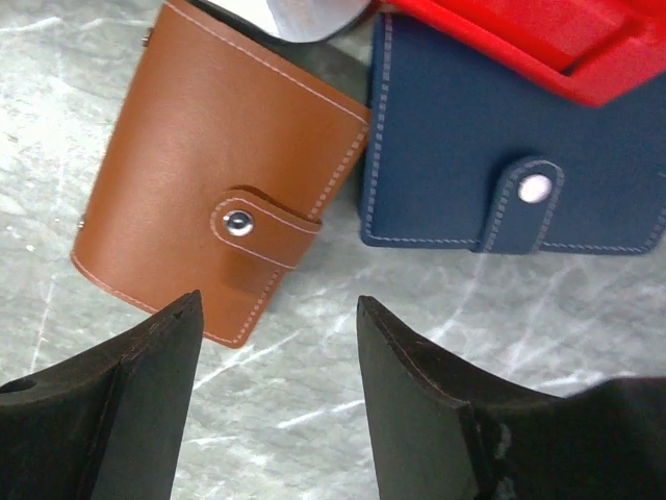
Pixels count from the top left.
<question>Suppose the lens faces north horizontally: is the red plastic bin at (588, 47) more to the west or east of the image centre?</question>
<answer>East.</answer>
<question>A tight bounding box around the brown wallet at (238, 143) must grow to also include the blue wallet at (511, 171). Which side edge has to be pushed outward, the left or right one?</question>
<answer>Right.</answer>
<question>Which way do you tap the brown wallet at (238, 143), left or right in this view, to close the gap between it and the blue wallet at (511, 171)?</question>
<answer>Right.</answer>
